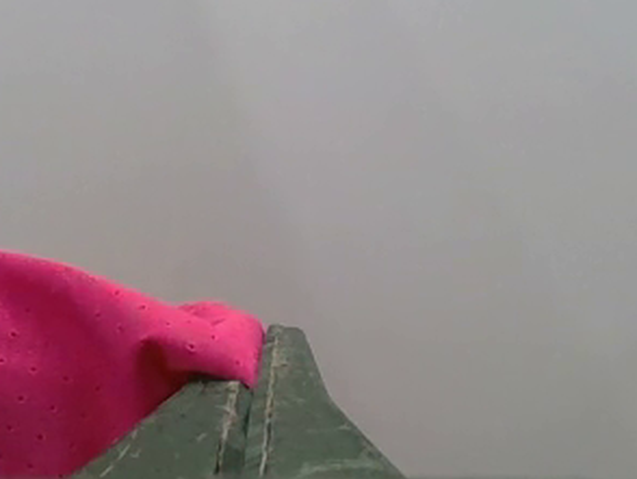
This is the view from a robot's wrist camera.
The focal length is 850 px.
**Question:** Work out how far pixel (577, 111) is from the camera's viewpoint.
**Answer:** ~68.8 cm

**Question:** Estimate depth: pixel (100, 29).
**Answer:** ~72.6 cm

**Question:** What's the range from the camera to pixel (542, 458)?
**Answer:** ~76.1 cm

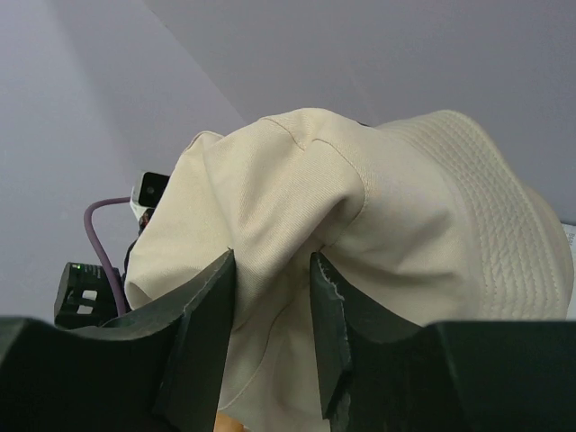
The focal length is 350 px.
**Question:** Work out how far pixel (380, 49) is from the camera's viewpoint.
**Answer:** ~48.6 cm

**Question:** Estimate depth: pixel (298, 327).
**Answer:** ~16.7 cm

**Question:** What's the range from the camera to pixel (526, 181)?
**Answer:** ~54.7 cm

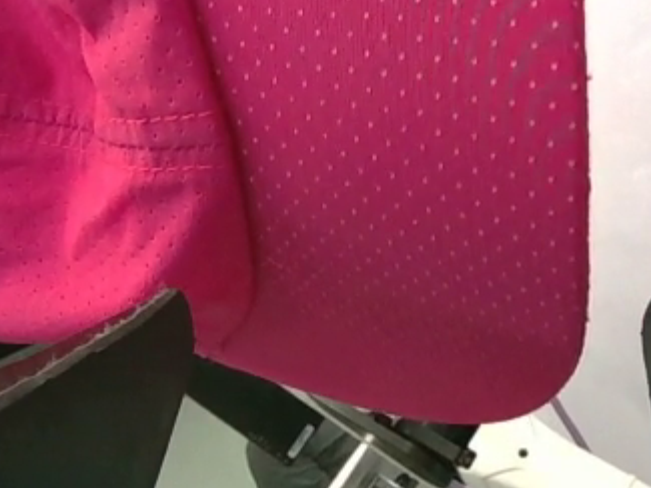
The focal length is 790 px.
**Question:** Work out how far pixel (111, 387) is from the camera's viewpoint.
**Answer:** ~12.2 cm

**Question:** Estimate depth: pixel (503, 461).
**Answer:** ~53.4 cm

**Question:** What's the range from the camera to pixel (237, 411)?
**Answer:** ~111.9 cm

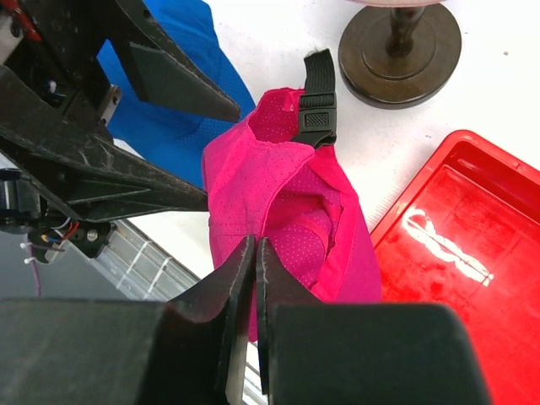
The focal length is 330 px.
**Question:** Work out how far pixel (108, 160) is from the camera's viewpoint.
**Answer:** ~16.1 cm

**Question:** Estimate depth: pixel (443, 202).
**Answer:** ~41.7 cm

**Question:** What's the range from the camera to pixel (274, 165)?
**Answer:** ~16.3 cm

